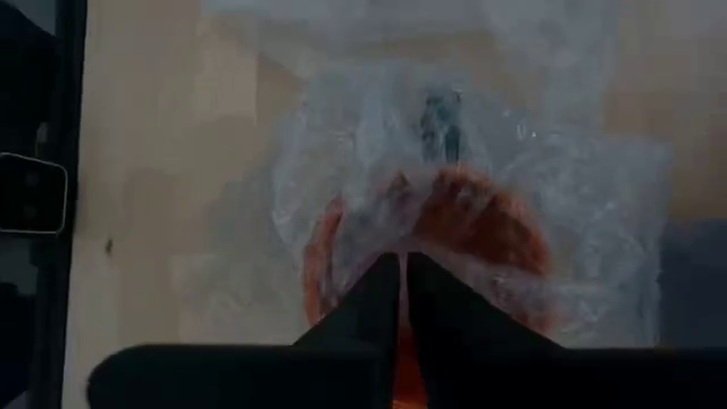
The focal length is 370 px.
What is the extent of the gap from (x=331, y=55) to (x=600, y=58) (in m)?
0.19

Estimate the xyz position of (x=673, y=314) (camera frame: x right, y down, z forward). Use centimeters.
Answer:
(15.9, 5.6, 18.8)

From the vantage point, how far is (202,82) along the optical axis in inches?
9.68

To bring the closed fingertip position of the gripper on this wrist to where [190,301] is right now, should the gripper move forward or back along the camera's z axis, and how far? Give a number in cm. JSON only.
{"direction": "forward", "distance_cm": 11.8}

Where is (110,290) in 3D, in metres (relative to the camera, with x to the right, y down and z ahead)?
(-0.159, 0.052, 0.228)

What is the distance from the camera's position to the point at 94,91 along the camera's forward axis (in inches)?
9.63

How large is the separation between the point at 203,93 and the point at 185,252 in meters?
0.11

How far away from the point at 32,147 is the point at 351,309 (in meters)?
0.26

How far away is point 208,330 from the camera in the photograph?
225 mm

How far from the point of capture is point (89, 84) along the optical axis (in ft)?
0.80

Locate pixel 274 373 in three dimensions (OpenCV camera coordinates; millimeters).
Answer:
(-9, 16, 34)

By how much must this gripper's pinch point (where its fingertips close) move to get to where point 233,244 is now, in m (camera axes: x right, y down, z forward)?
(-0.094, 0.006, 0.123)

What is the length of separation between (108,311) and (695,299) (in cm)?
33.0

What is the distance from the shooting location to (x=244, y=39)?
0.25m

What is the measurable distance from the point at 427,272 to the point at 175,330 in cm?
19.9

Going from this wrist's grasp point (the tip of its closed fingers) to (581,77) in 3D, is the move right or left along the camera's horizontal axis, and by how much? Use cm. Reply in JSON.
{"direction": "right", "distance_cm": 13.7}

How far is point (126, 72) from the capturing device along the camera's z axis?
9.70 inches

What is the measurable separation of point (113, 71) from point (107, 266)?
0.429ft

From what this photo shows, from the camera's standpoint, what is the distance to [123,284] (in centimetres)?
22.8

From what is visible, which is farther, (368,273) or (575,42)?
(575,42)

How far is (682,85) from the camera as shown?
0.25 metres

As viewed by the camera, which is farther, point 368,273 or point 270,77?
point 270,77

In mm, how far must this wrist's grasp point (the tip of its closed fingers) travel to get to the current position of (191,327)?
175

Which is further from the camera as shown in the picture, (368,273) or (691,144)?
(691,144)

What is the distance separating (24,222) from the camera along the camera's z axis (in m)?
0.20
